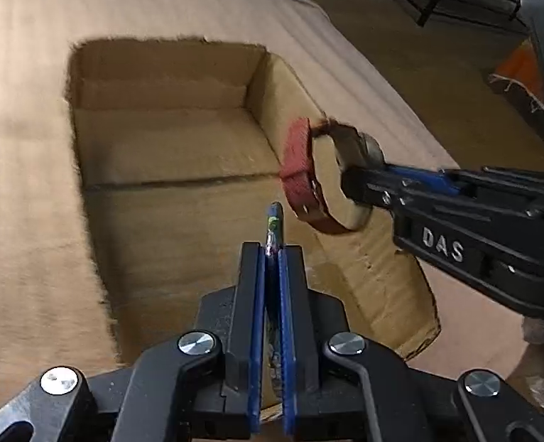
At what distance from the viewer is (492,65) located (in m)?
1.690

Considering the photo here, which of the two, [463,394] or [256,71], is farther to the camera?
[256,71]

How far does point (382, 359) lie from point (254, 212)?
23.9 centimetres

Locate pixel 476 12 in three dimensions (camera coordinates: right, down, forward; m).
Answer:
(1.214, -1.169, 2.146)

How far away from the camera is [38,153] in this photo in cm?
27.8

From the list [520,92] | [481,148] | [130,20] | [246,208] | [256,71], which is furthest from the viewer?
[520,92]

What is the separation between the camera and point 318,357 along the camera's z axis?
0.084 meters

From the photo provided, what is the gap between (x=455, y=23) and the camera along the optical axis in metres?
1.864

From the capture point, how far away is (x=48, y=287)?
0.752ft

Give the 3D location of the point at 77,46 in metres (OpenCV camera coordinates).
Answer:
(-0.134, -0.115, 0.261)

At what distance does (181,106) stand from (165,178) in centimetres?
8.0

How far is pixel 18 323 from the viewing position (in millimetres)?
210

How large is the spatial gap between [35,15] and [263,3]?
0.297 metres

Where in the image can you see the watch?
(324, 181)

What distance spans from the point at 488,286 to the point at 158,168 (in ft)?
0.785

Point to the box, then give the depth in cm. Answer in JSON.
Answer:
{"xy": [274, 96], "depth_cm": 34.9}

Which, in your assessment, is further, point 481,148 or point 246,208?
point 481,148

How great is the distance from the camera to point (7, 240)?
0.768ft

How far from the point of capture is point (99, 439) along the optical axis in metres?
0.071
